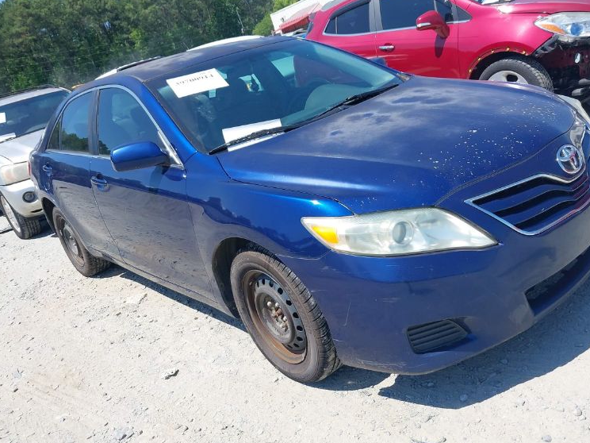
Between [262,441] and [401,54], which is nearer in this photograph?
[262,441]

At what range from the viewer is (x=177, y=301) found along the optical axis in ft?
14.8

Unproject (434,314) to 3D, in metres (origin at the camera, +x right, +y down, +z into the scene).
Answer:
(0.57, 0.38, 2.37)

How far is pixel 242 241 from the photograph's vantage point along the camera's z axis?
2926 millimetres

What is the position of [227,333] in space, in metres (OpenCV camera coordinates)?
(-0.43, 0.72, 3.79)

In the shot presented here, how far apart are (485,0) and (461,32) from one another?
0.41 metres

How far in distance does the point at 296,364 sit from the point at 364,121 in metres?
1.31

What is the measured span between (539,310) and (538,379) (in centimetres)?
34

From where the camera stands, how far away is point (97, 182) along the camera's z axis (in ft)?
13.3

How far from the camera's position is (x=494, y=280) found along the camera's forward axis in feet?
7.66

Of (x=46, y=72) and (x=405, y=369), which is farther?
(x=46, y=72)

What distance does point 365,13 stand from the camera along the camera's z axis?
23.9ft

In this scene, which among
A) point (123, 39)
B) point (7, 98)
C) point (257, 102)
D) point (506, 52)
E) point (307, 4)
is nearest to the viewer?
point (257, 102)

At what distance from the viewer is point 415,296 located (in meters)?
2.35

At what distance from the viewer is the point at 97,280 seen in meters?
5.42

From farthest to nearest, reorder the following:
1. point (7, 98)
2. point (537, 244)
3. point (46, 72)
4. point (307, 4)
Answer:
point (46, 72) → point (307, 4) → point (7, 98) → point (537, 244)

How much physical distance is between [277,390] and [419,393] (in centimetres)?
74

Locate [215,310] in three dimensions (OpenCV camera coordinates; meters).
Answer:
(-0.56, 0.63, 4.14)

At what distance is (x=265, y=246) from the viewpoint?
2.69 metres

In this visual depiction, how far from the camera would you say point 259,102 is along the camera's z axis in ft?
11.5

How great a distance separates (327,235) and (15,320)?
3.65 metres

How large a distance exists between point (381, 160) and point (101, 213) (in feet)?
7.80

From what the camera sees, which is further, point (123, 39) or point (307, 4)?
point (123, 39)
